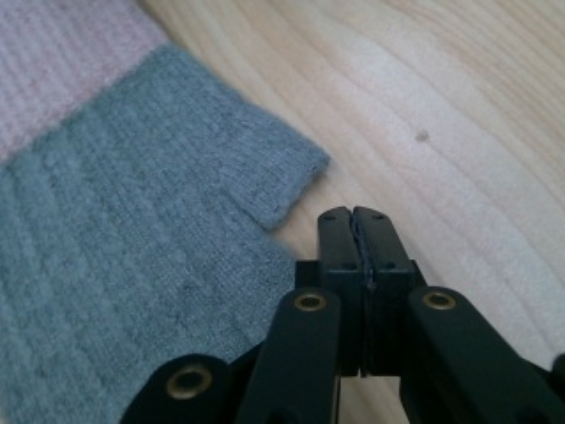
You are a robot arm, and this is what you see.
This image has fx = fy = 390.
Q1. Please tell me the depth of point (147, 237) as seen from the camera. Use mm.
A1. The camera is 120 mm from point (147, 237).

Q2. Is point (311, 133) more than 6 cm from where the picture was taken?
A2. Yes.

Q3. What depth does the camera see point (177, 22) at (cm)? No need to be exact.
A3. Point (177, 22) sits about 14 cm away.

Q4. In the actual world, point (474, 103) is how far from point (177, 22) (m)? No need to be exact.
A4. Approximately 0.11 m.

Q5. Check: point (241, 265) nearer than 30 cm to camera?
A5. Yes.

